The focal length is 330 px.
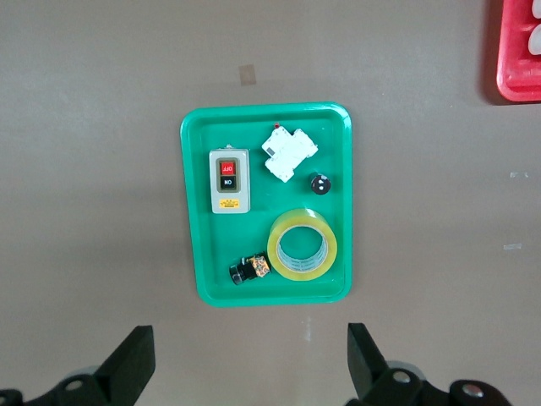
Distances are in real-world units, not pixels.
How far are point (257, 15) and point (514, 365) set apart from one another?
2.529ft

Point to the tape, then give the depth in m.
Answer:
(302, 245), 0.569 m

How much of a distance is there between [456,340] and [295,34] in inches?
23.94

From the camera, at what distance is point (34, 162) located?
538mm

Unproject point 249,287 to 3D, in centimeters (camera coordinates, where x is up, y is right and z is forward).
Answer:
(-14.3, -4.1, 58.1)

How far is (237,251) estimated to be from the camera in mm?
571

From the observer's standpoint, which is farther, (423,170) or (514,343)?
(514,343)

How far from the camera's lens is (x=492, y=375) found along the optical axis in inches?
24.50

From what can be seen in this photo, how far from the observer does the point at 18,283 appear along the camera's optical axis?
58.6 centimetres

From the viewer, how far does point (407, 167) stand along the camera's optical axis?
0.537 metres

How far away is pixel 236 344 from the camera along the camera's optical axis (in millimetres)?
611

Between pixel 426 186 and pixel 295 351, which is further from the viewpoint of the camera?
pixel 295 351

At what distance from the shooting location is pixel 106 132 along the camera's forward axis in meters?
0.527

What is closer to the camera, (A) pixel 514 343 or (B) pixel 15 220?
(B) pixel 15 220

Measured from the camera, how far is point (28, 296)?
0.592 meters

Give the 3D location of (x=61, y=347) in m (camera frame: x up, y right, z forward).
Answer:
(-0.266, -0.401, 0.614)

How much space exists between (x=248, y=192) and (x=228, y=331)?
10.88 inches

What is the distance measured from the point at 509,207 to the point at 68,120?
0.743 metres
